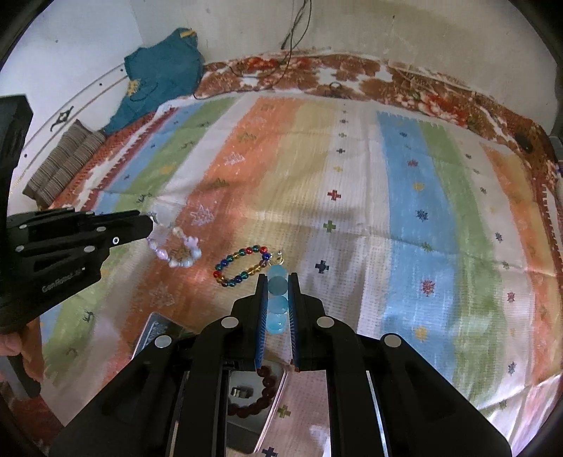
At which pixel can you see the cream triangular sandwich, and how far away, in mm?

No cream triangular sandwich in view, so I can't say.

